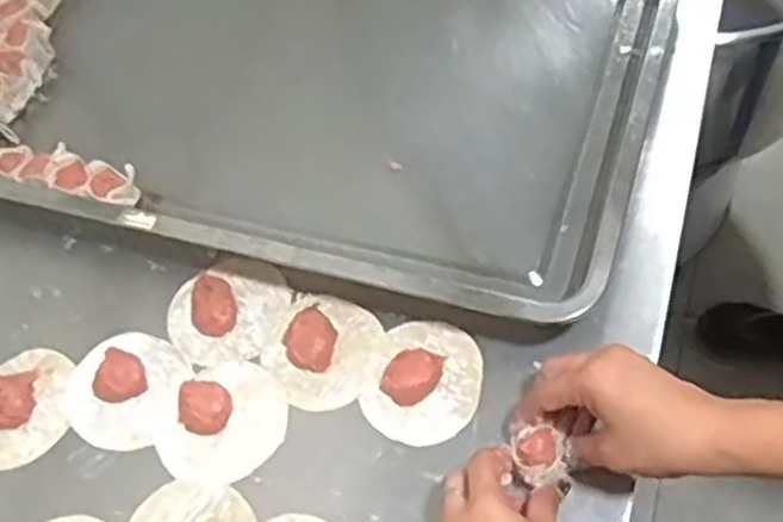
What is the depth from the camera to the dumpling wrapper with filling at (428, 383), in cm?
56.9
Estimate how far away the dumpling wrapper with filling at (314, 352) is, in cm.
58.7
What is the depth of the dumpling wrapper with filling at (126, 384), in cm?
58.3
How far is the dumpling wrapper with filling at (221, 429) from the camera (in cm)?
56.6
